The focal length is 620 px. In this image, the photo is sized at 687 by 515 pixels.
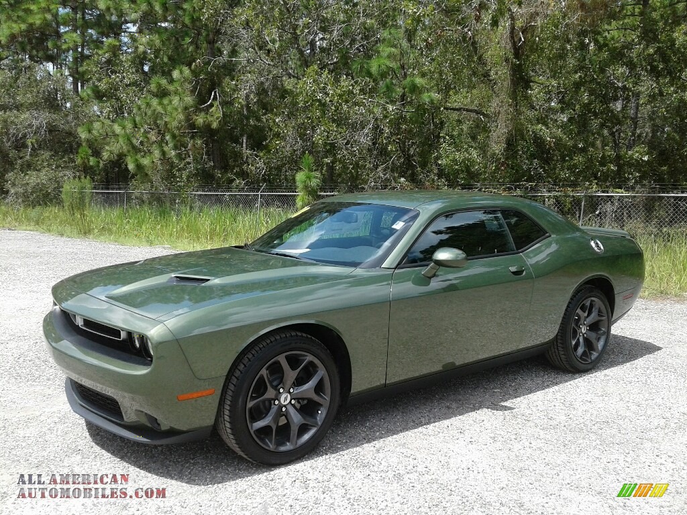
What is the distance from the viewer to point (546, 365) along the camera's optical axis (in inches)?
211

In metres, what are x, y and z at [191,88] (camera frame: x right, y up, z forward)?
(-5.58, 6.20, 22.92)

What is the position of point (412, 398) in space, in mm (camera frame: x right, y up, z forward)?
(495, -1017, 4496)

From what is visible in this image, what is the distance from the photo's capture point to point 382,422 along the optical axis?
4047 mm

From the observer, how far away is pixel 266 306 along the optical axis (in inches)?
130

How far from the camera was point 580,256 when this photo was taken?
16.4 ft

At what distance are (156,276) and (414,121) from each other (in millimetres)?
14795

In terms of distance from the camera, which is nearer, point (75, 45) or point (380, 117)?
point (380, 117)

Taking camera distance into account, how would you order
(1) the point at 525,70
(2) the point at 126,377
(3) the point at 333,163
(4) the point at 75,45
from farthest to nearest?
(4) the point at 75,45, (3) the point at 333,163, (1) the point at 525,70, (2) the point at 126,377

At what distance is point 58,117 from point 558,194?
2213cm

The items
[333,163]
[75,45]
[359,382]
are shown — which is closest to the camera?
[359,382]

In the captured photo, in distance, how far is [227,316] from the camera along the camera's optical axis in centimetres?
316

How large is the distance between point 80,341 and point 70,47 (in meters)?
30.4

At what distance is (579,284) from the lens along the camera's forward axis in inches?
196

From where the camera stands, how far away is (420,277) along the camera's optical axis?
3.97 meters

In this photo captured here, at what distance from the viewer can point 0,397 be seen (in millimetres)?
4387

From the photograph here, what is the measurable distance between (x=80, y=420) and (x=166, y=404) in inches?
51.4

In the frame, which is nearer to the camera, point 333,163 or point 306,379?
point 306,379

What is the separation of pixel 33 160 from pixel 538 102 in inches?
794

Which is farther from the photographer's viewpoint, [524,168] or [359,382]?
[524,168]

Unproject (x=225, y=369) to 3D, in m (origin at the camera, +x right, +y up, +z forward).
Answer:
(-0.60, -0.56, 3.14)

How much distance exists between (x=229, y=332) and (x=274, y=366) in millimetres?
358

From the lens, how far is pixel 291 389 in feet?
11.2
